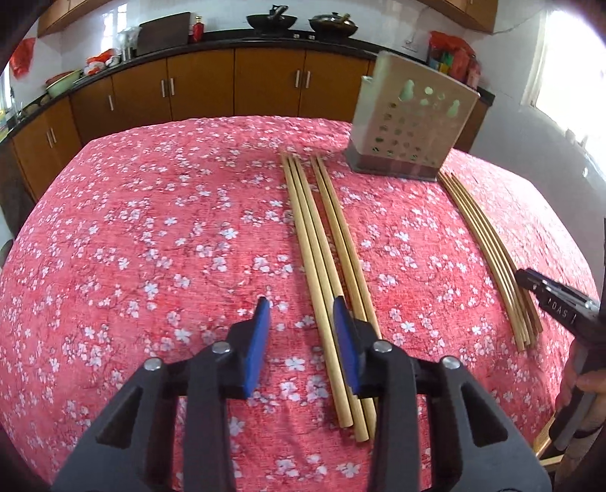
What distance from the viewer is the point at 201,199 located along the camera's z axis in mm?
192

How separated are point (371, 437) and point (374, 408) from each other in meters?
0.018

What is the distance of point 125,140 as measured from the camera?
262 mm

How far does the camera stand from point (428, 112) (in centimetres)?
19.0

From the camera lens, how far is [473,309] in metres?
0.152

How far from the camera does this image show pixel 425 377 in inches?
2.57

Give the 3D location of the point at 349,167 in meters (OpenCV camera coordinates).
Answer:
(0.054, -0.092, 0.256)

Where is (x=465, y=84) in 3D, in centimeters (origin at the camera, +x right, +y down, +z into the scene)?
(129.8, -129.4, 115.3)

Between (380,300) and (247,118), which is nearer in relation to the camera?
(380,300)

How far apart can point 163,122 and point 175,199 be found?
1.300 metres

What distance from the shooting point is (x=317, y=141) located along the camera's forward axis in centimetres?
28.9

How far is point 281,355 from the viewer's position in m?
0.120

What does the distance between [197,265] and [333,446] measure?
0.464 ft

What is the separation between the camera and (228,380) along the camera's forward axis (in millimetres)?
62

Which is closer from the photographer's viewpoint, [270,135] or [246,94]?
[270,135]

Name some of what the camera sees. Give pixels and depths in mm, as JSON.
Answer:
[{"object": "perforated utensil holder", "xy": [411, 133], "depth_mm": 212}, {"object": "red floral tablecloth", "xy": [152, 235], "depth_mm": 160}]

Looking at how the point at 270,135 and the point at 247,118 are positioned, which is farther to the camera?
the point at 247,118

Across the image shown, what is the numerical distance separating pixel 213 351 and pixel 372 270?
128mm
